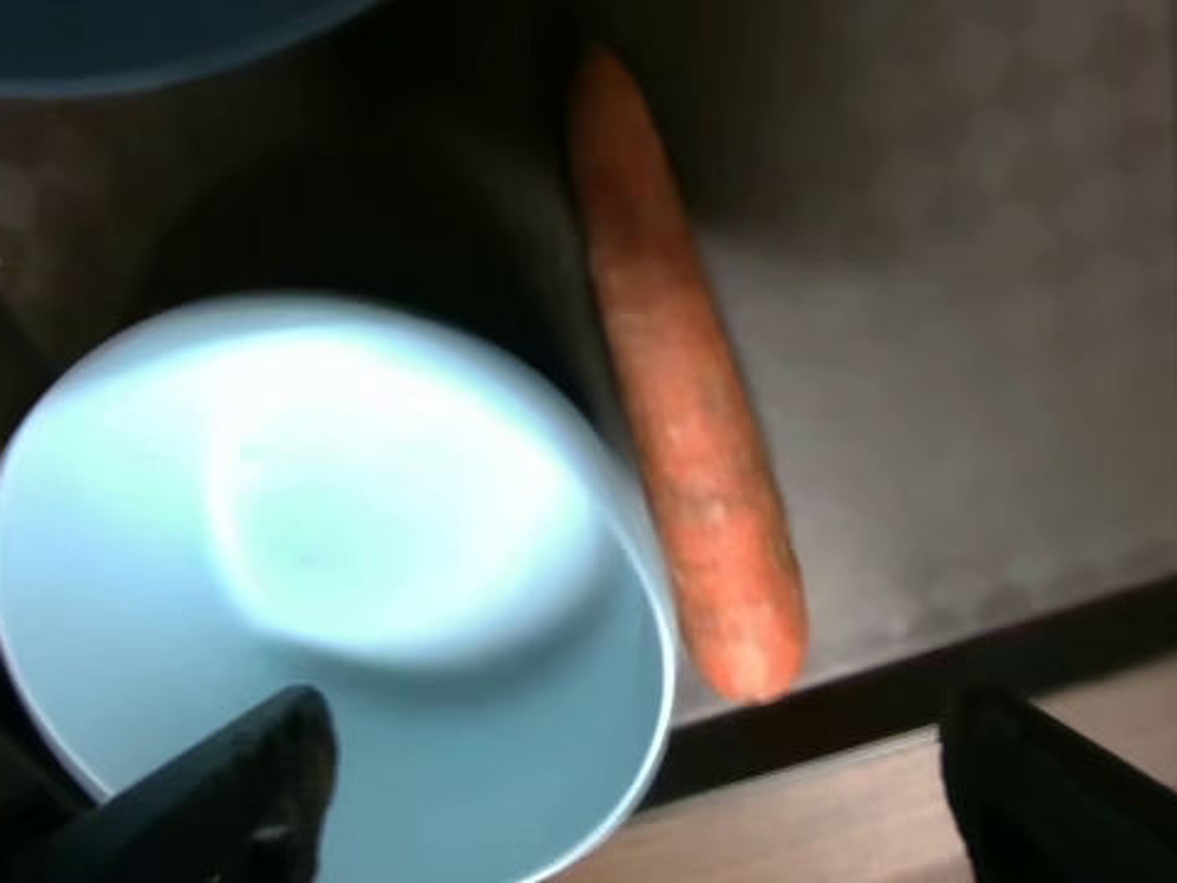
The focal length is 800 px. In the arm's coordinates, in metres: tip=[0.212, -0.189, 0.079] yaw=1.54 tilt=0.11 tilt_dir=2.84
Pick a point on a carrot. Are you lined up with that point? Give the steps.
Carrot: pixel (717, 506)
Spot straight below the gripper: (622, 459)
Error right in the picture: about 0.018 m
Error up in the picture: about 0.002 m
Picture right, in the arm's axes = (cos(yaw), sin(yaw)) = (cos(1.54), sin(1.54)) = (0.031, 1.000)
Picture up, in the arm's axes = (-sin(yaw), cos(yaw)) = (-1.000, 0.031)
Move = error right * picture right + error up * picture up = 0.018 * (0.031, 1.000) + 0.002 * (-1.000, 0.031) = (-0.001, 0.018) m
New position = tip + move = (0.212, -0.189) + (-0.001, 0.018) = (0.211, -0.171) m
Length of the move = sqrt((-0.001)^2 + 0.018^2) = 0.018 m
Lined up (within 0.02 m)? 0.018 < 0.02, so yes
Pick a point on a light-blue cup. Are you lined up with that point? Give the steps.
Light-blue cup: pixel (315, 501)
Spot straight below the gripper: (622, 459)
Error right in the picture: about -0.066 m
Error up in the picture: about -0.007 m
Picture right, in the arm's axes = (cos(yaw), sin(yaw)) = (cos(1.54), sin(1.54)) = (0.031, 1.000)
Picture up, in the arm's axes = (-sin(yaw), cos(yaw)) = (-1.000, 0.031)
Move = error right * picture right + error up * picture up = -0.066 * (0.031, 1.000) + (-0.007) * (-1.000, 0.031) = (0.005, -0.066) m
New position = tip + move = (0.212, -0.189) + (0.005, -0.066) = (0.217, -0.255) m
Length of the move = sqrt(0.005^2 + (-0.066)^2) = 0.066 m
Lined up (within 0.02 m)? 0.066 >= 0.02, so no
